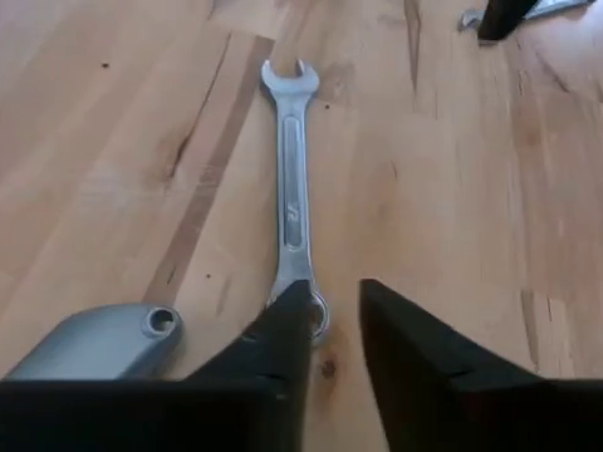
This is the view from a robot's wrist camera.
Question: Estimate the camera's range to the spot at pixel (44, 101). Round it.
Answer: 6 inches

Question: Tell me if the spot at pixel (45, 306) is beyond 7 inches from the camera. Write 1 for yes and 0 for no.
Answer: 0

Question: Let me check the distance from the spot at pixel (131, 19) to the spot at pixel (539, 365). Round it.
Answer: 8 inches

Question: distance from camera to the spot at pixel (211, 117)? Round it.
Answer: 6 inches

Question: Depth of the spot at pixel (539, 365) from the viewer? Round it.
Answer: 5 inches

